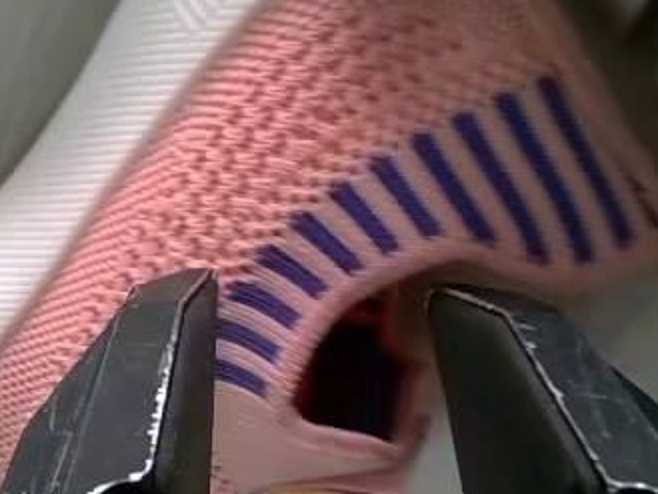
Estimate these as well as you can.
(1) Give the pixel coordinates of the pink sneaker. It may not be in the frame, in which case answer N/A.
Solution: (291, 171)
